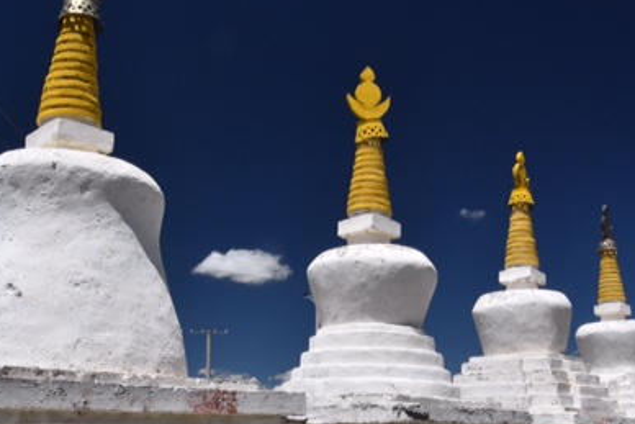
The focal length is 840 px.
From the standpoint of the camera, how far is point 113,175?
19.2 ft

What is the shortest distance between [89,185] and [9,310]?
38.8 inches

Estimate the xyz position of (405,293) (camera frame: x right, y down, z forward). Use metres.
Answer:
(0.92, 0.86, 8.76)

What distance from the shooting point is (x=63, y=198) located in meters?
5.72

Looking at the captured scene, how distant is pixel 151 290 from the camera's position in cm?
582

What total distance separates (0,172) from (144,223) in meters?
1.00

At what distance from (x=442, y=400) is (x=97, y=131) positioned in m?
4.14

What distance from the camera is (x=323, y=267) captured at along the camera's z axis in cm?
902

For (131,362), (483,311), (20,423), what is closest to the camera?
(20,423)

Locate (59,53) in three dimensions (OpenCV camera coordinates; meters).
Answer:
(-1.91, -1.17, 6.45)

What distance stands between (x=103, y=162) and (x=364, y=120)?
4588 mm

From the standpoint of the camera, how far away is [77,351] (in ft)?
17.4

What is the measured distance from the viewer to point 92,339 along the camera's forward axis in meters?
5.36

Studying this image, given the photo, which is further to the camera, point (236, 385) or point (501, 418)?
point (501, 418)

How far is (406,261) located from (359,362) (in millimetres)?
1177

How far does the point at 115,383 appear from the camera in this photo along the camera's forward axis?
4882mm

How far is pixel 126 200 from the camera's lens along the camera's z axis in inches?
234

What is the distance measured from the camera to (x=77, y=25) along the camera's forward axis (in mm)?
6495

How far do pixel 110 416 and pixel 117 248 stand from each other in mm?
1277

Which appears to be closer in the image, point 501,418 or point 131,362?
point 131,362

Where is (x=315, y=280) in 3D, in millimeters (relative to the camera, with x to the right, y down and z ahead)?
(-25, 745, 9114)

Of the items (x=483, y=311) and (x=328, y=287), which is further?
(x=483, y=311)

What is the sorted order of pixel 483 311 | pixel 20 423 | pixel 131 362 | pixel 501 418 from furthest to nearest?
pixel 483 311
pixel 501 418
pixel 131 362
pixel 20 423
